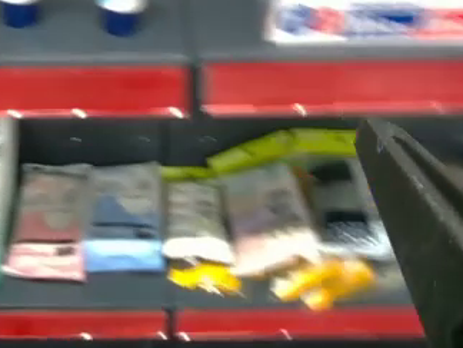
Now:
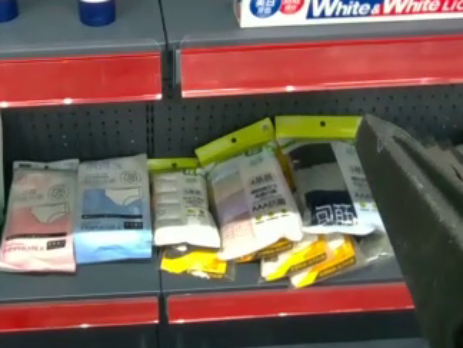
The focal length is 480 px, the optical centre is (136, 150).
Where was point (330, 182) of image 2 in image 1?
[347, 200]
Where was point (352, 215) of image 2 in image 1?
[366, 233]
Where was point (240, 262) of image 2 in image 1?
[253, 279]
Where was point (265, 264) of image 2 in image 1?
[278, 282]
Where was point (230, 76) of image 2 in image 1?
[255, 93]
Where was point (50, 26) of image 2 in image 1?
[71, 33]
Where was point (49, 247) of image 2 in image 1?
[58, 253]
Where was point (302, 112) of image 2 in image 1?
[320, 127]
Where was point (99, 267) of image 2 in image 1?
[108, 276]
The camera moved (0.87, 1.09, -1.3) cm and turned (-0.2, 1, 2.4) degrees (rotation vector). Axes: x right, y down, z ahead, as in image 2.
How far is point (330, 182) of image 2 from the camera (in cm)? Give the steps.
Match in image 1: (347, 200)
Lens distortion: small
With the camera's turn undone = (347, 200) rotated by (0.2, -1, -2.4) degrees = (339, 189)
Parallax in x = 339 - 330 = 9 px, too small to triangulate
Estimated depth ~ 70.4 cm
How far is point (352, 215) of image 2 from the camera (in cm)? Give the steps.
Match in image 1: (366, 233)
Lens distortion: small
With the camera's turn undone = (366, 233) rotated by (0.2, -1, -2.4) degrees = (359, 221)
Parallax in x = 359 - 352 = 7 px, too small to triangulate
Estimated depth ~ 65.7 cm
